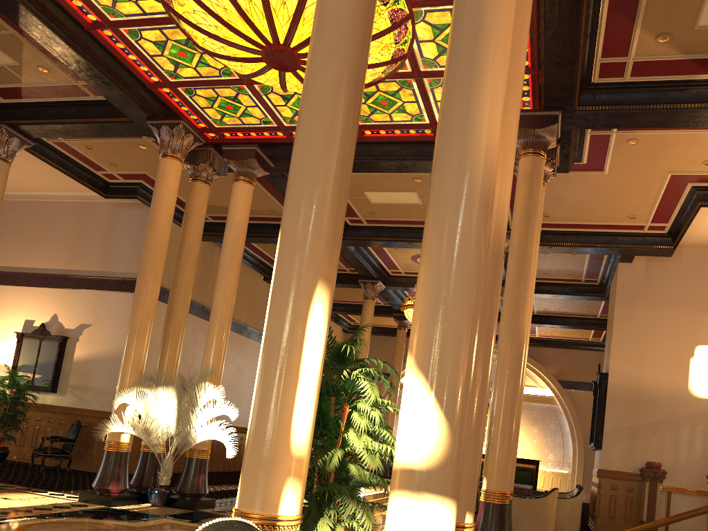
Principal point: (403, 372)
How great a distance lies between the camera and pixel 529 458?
943 inches

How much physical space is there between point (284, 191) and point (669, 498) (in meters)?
9.91

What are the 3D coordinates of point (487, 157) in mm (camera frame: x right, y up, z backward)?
(430, 1105, -3095)

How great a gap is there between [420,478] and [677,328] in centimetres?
1165

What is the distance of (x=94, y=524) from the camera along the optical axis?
23.4ft

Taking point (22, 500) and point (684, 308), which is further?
point (684, 308)

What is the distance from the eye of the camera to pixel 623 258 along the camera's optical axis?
42.9 feet

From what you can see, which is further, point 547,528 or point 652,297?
point 652,297

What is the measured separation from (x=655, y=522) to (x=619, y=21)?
5.33m

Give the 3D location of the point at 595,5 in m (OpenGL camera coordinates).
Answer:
(2.00, 3.88, -6.35)

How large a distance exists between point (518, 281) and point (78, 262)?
36.0 ft

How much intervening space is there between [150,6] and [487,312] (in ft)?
20.9

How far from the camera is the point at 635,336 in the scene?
13046mm

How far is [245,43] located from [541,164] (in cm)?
396

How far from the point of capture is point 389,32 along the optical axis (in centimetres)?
674

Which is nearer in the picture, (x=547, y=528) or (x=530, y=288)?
(x=530, y=288)

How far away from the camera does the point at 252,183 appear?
10.0m

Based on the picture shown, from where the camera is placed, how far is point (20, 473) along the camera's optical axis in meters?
11.2

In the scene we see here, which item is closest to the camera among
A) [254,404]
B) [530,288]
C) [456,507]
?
[456,507]

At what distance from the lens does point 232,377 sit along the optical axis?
17496 mm

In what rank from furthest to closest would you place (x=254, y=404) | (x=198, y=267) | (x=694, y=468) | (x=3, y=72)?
(x=198, y=267), (x=694, y=468), (x=3, y=72), (x=254, y=404)

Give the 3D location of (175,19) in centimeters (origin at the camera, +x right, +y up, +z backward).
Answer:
(-276, 422, -717)

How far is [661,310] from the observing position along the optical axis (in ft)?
42.6
